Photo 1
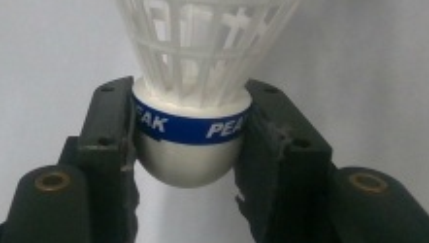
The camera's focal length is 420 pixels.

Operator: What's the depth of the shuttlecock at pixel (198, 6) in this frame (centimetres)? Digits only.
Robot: 5.9
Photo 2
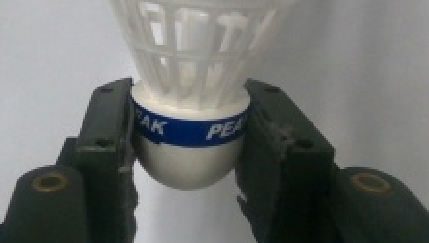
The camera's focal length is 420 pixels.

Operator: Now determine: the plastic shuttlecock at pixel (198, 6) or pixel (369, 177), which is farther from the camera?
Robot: pixel (369, 177)
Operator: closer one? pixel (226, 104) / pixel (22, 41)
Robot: pixel (226, 104)
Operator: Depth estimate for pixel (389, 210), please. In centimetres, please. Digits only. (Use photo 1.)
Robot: 6.9
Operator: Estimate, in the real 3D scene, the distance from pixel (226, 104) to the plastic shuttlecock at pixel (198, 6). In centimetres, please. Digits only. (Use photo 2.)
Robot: 2.1
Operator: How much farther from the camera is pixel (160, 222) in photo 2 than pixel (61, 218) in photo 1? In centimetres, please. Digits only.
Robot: 11.1
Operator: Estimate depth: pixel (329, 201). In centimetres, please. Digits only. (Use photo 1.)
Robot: 7.4
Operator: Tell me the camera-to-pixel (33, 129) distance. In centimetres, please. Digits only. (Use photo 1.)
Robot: 16.7
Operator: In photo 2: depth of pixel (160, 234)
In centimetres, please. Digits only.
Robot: 16.9
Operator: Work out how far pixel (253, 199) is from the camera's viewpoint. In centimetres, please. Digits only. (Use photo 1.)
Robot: 8.6
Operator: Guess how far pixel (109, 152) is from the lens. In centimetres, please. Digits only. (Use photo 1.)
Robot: 7.1
